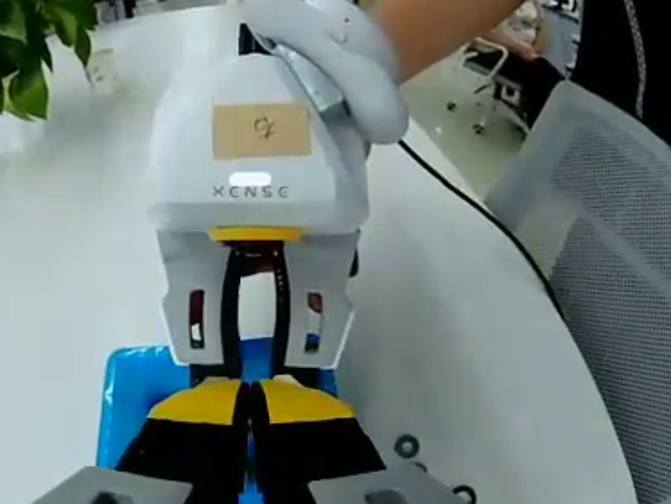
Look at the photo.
I'd like the distance from the camera to the spot at <31, 425>. Roughly is fine. Don't use digits.
One hundred seventy-five millimetres.
How far is the spot at <287, 189> away from the spot at <174, 2>? Roughly is fine. Don't use digits.
Six thousand three hundred sixty-five millimetres.
how far apart the spot at <479, 128> and the spot at <339, 144>
Roughly is fine. Don't use digits.
Two thousand three hundred eighty-six millimetres.
Which is the more distant of the spot at <194, 334> and the spot at <174, 2>?
The spot at <174, 2>.
What's the distance from my viewpoint to the spot at <287, 189>? Roughly is fine. Don't use digits.
Ninety millimetres.
Now determine: the spot at <339, 144> or the spot at <479, 128>, which is farther from the camera?
The spot at <479, 128>.
If I'm looking through this camera, how far away is the spot at <214, 29>? Roughly is fine. Don't use digits.
Nine hundred thirty-nine millimetres.
